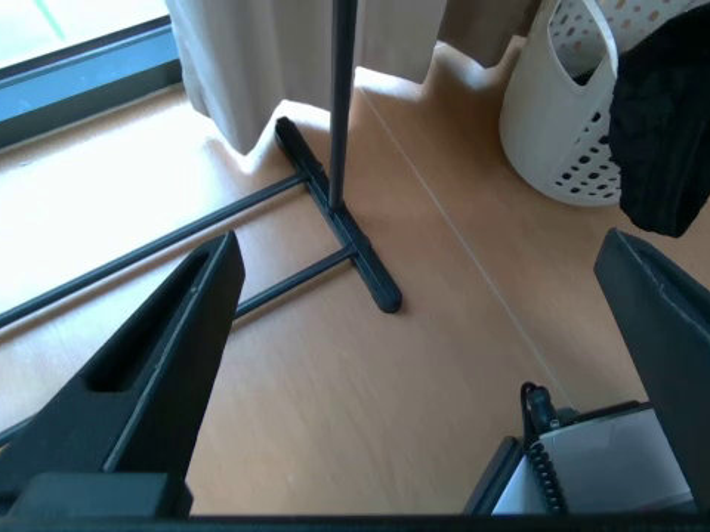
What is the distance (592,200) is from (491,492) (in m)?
0.580

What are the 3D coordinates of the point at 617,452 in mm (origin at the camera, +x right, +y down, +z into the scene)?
(298, 213, 525)

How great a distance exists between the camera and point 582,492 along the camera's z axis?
50.9cm

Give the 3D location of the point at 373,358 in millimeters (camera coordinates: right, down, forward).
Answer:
(31, 154, 807)

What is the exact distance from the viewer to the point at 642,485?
0.513m

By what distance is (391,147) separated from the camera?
0.949 meters

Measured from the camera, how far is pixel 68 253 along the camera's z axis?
2.772 feet

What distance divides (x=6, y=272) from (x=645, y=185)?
97.6 centimetres

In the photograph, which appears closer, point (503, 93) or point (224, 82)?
point (224, 82)

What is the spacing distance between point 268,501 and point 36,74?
82.9 cm

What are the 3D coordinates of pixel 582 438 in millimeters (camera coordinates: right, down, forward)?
(259, 197, 532)

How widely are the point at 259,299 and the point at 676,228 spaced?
0.623 meters

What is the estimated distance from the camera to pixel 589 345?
825 mm

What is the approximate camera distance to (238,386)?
0.784 m

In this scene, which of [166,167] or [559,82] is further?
[166,167]

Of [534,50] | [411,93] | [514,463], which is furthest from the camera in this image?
[411,93]

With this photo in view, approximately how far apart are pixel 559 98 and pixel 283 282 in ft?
1.721

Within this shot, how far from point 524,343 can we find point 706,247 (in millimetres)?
443

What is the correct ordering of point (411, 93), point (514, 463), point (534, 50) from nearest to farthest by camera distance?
point (514, 463) → point (534, 50) → point (411, 93)

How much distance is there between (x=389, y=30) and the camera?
2.790 ft

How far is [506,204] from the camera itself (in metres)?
0.916

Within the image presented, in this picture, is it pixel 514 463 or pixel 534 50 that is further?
pixel 534 50

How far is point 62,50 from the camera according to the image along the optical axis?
904mm
